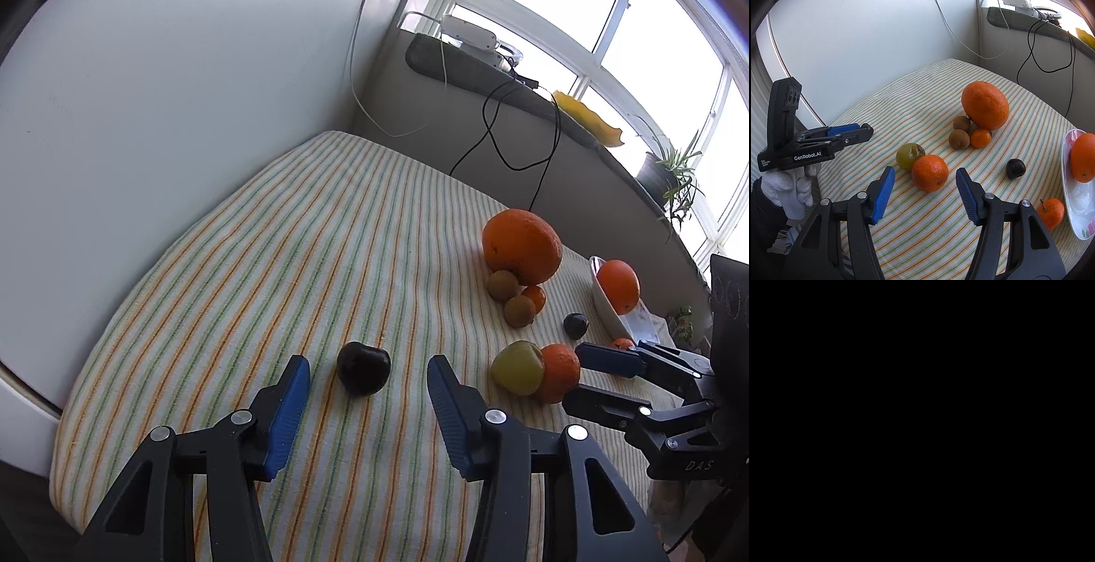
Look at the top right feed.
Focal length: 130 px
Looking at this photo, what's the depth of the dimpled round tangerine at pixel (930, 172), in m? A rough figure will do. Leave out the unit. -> 0.12
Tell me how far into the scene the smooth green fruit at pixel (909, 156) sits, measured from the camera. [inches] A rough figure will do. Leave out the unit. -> 6
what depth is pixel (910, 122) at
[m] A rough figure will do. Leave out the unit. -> 0.21
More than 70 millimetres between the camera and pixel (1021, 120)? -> Yes
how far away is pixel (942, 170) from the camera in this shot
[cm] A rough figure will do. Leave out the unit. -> 12
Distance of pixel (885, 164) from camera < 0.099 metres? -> No
